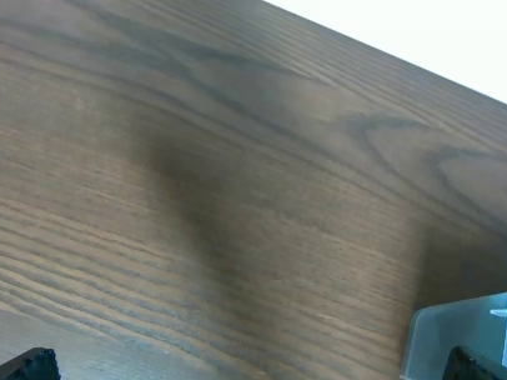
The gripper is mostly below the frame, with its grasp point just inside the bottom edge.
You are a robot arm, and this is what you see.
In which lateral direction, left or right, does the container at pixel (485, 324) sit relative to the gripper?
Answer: Right
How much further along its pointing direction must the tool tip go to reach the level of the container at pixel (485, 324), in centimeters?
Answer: 13.8 centimeters
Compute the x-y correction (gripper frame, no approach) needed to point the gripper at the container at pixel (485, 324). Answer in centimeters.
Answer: Right: 15.9 centimeters; down: 10.1 centimeters
